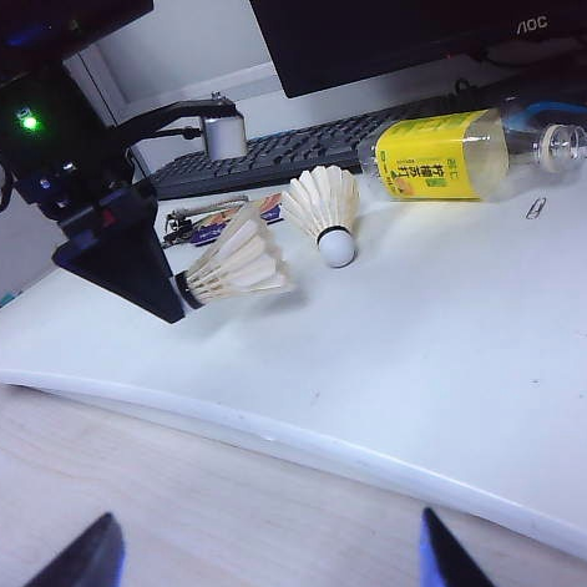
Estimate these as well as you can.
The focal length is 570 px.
Query: Compute the lateral displacement of the yellow label from the center of the fingertips. In m, please. Positive means right.
Result: 0.072
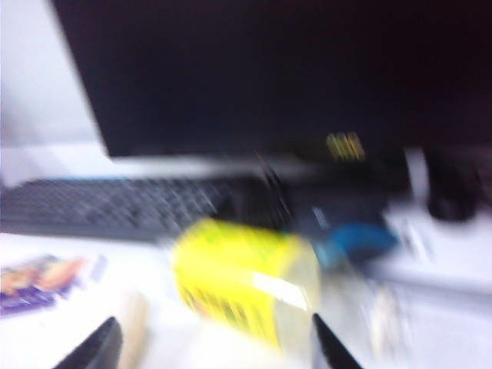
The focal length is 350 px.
Query: Compute the lateral displacement of the keyboard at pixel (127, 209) from the center of the fingertips. In m, please. Count right as positive.
Result: -0.140
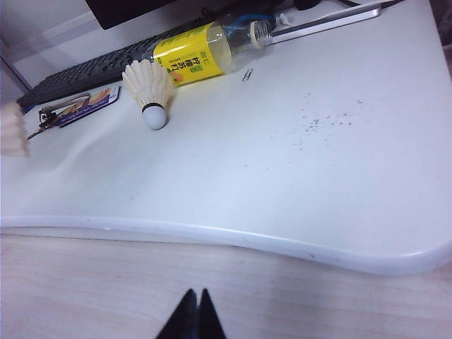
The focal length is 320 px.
Query: Compute the lateral displacement of the yellow label from the center of the fingertips. In m, please. Use signs: + is right.
Result: -0.056
